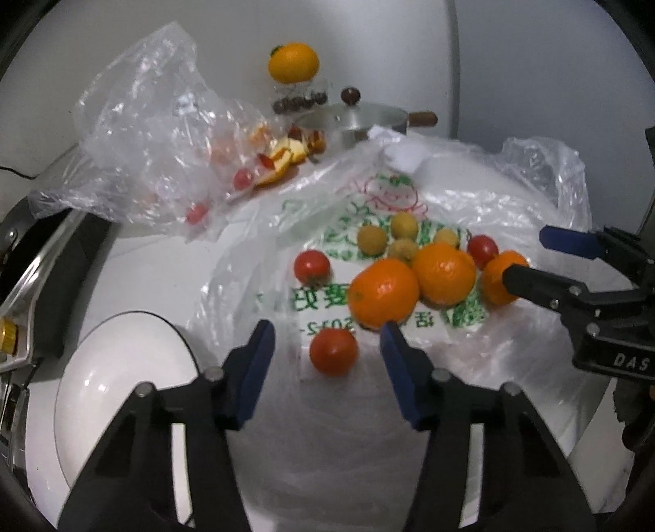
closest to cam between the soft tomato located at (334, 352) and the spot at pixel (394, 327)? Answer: spot at pixel (394, 327)
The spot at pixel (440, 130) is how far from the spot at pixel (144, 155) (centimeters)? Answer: 83.6
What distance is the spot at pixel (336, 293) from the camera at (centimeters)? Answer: 18.6
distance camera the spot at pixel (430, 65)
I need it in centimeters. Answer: 52.9
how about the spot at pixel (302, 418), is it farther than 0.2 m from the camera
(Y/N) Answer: N
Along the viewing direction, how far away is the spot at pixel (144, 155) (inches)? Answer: 8.4
